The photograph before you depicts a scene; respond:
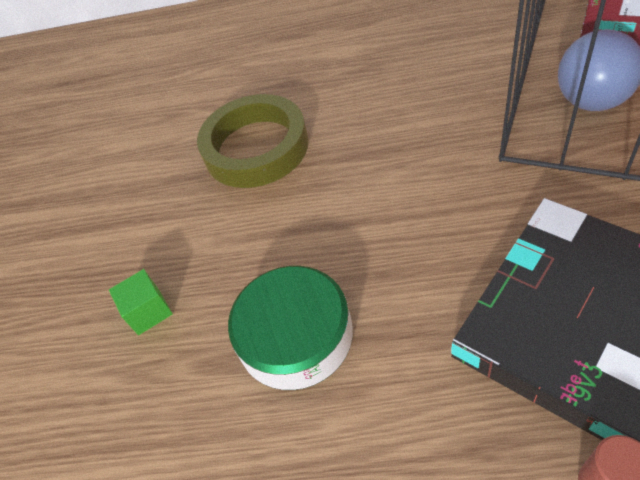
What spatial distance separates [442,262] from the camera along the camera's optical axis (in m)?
0.427

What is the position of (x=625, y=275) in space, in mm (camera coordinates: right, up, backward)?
(204, -24, -370)

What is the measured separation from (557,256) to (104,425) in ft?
1.113

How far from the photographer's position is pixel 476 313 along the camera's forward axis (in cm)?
37.1

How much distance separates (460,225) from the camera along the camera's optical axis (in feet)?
1.460

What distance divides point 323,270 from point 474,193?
0.142 meters

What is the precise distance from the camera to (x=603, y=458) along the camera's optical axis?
28.5 centimetres

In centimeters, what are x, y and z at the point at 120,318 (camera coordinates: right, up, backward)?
(-16.0, -6.3, -44.4)

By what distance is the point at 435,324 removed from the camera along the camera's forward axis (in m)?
0.397

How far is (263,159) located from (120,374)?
213mm

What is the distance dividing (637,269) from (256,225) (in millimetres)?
290

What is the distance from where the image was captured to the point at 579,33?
1.851 feet

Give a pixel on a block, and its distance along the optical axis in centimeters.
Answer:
(140, 302), 41.3 centimeters

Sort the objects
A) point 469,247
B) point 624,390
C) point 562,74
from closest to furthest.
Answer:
point 624,390, point 469,247, point 562,74

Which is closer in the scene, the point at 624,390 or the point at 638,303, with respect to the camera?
the point at 624,390

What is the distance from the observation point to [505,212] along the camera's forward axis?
17.54 inches

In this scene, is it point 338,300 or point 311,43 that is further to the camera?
point 311,43

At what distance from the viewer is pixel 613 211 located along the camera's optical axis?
1.409ft

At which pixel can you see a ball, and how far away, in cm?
(604, 70), 44.7 cm
